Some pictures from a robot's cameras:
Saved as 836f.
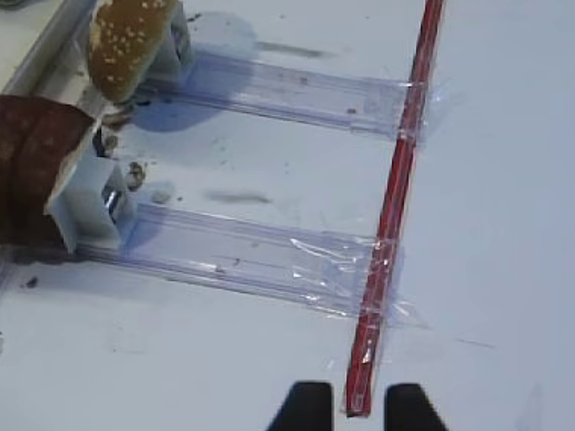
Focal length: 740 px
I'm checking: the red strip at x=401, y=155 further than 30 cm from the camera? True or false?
True
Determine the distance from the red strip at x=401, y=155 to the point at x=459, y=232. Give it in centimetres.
5.5 cm
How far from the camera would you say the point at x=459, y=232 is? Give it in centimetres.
34.8 cm
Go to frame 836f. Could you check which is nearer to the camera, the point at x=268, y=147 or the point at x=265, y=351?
The point at x=265, y=351
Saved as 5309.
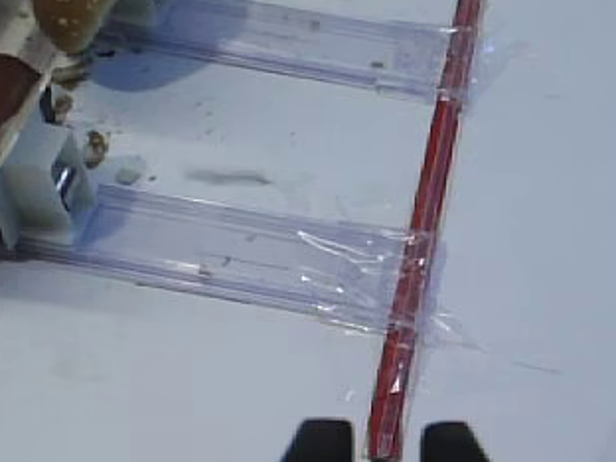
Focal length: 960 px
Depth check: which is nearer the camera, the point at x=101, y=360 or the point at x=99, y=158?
The point at x=101, y=360
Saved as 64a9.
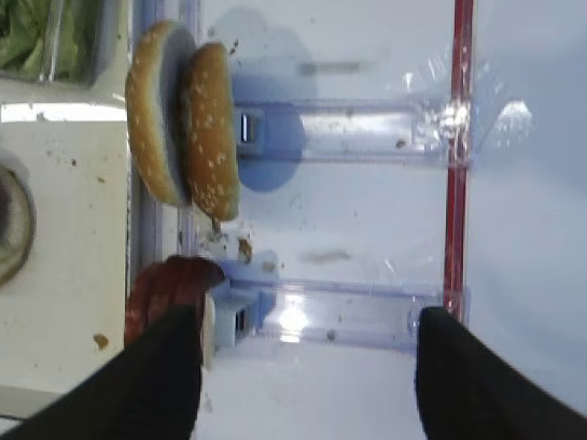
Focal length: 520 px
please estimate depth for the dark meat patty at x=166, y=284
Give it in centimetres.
28.6 cm
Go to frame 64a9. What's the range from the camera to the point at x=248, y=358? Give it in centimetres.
33.7 cm
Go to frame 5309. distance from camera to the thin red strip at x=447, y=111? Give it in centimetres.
38.1 cm
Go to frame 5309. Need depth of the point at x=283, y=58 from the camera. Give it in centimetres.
39.8 cm
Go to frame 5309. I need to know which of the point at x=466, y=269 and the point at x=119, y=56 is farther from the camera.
The point at x=119, y=56
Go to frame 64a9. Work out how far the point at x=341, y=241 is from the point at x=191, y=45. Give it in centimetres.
13.9 cm
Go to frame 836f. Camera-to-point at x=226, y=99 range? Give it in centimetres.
40.5 cm
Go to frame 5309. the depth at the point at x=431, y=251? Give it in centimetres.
34.2 cm
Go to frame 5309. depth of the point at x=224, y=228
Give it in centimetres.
34.9 cm
